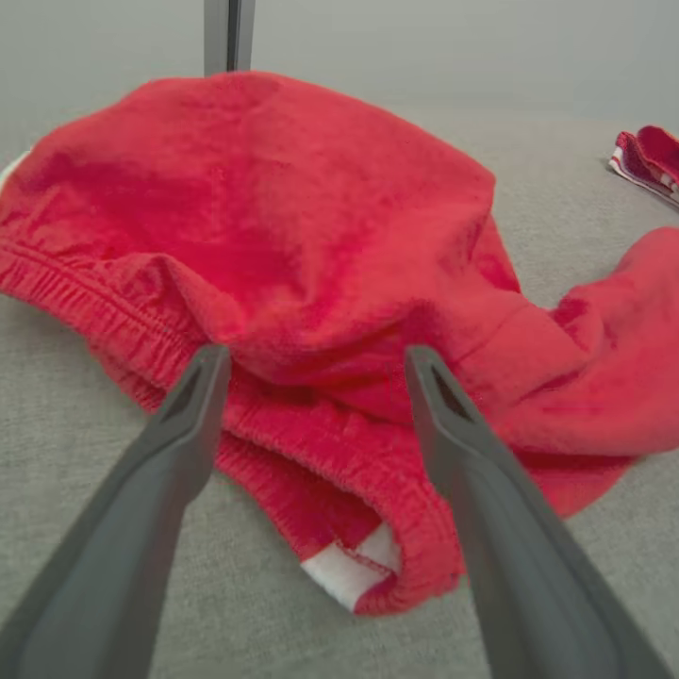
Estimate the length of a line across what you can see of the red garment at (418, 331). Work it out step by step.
Physical size ≈ 22.4 cm
Edge pixels: (138, 89), (604, 491)
Apparent size = √((604 − 138)² + (491 − 89)²) = 615 px
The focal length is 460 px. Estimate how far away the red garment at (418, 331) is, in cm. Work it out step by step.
Distance from the camera = focal length × physical size / apparent size = 460 × 22.4 / 615 = 16.8 cm
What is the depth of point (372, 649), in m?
0.13
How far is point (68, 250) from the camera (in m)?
0.15
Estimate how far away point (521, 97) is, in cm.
80.1
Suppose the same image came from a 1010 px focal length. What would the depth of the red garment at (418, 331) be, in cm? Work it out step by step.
Distance from the camera = focal length × physical size / apparent size = 1010 × 22.4 / 615 = 36.8 cm
